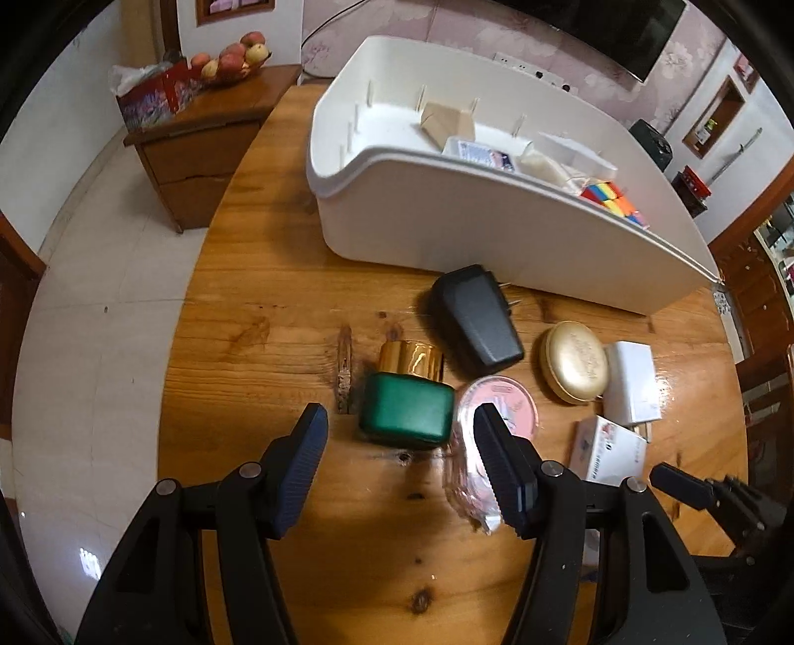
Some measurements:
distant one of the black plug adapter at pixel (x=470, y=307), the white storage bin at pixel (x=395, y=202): The black plug adapter.
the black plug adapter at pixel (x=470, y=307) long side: 5.6cm.
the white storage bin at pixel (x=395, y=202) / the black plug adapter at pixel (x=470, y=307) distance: 6.3cm.
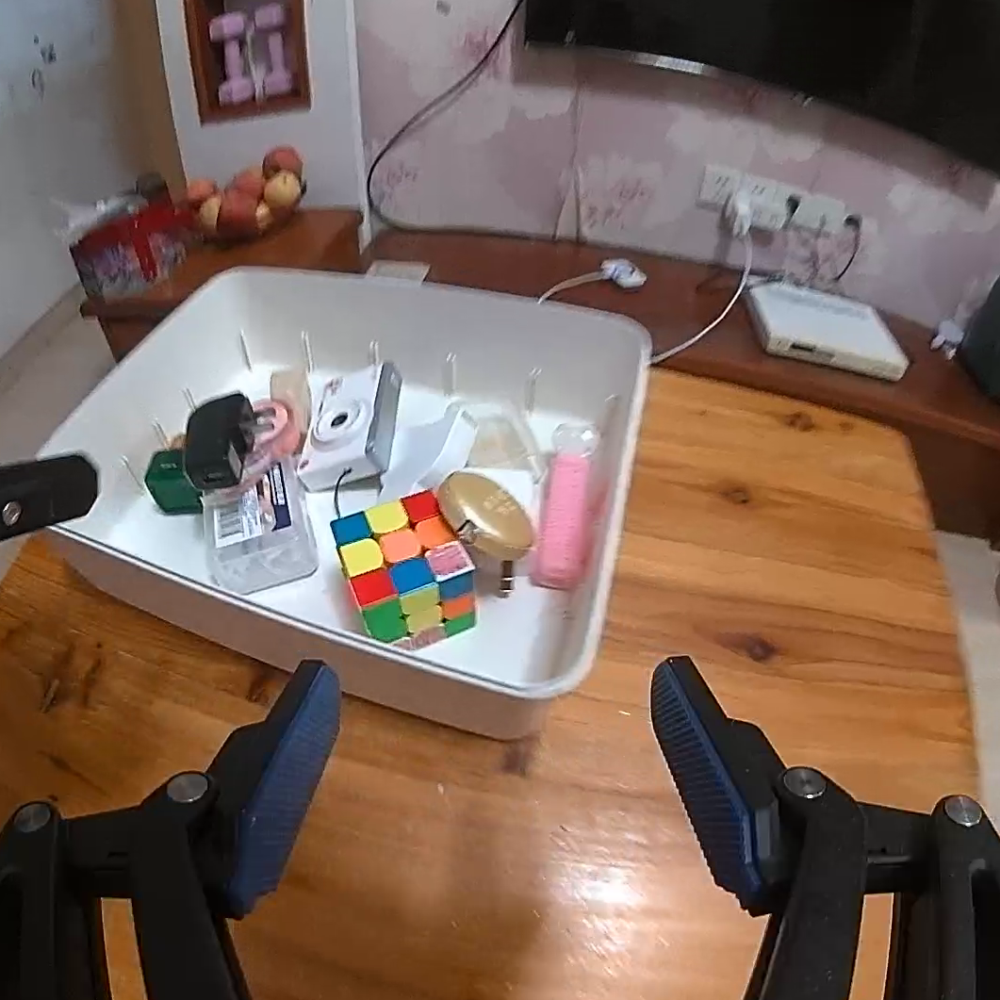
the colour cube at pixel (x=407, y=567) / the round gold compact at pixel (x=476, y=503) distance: 4.3cm.
